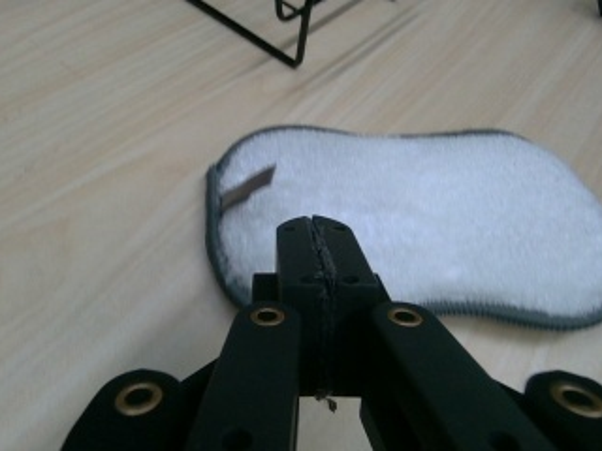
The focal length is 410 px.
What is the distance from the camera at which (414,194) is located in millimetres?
185

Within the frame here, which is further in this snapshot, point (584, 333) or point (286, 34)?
point (286, 34)

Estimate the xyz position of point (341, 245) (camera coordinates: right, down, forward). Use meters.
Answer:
(0.009, 0.005, 0.095)

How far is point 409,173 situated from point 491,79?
0.10m

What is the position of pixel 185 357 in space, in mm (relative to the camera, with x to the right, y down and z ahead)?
(-40, 46, 140)

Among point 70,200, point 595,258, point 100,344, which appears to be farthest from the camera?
point 595,258

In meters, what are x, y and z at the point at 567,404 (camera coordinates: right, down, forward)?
(0.036, 0.025, 0.058)

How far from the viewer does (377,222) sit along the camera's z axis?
0.575 feet

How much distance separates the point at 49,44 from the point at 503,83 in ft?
0.84

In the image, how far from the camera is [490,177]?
0.20 meters

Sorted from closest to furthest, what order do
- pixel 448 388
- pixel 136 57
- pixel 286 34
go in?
pixel 448 388
pixel 136 57
pixel 286 34

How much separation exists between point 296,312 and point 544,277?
147mm

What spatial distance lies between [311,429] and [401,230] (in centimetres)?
8.6

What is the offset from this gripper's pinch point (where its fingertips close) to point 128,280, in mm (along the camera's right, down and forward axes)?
(-67, 13, 36)

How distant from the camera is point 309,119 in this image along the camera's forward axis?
208 mm

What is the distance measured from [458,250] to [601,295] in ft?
0.20

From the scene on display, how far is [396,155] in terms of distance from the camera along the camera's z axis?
0.641ft

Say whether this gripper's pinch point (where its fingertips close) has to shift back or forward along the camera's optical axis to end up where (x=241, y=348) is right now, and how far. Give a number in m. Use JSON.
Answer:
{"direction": "back", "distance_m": 0.050}

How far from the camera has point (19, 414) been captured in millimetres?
123

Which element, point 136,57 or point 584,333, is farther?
point 136,57

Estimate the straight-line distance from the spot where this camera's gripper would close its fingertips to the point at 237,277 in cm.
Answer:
4.9

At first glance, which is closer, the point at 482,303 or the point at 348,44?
the point at 482,303

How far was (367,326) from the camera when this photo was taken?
0.251 feet

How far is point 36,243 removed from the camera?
0.15 metres

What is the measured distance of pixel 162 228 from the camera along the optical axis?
164mm

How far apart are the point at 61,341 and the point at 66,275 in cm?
2.5

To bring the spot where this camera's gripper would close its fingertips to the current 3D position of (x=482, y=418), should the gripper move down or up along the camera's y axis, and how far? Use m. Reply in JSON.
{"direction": "down", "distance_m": 0.016}
